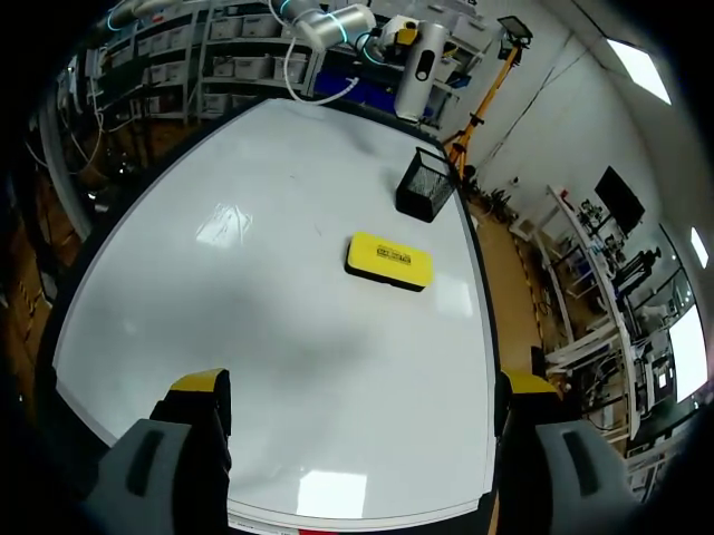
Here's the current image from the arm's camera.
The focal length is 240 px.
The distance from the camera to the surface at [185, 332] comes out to 7 inches.
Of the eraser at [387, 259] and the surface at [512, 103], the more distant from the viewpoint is the surface at [512, 103].
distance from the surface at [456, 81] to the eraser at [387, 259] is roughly 76 inches
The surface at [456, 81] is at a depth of 50 inches.
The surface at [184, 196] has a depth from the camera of 10 inches.
